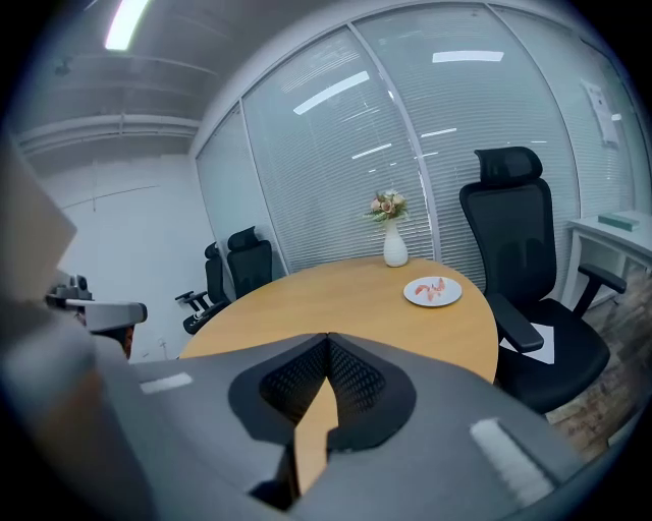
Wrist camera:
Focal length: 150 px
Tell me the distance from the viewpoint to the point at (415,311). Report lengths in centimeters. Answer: approximately 31.8 centimeters
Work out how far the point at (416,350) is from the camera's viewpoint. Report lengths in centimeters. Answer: approximately 22.3 centimeters
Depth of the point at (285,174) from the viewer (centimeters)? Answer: approximately 97.5 centimeters
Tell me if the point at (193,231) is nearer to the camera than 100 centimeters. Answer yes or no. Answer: no
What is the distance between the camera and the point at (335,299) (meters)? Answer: approximately 0.494 meters
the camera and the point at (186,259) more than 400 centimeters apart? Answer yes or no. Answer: no
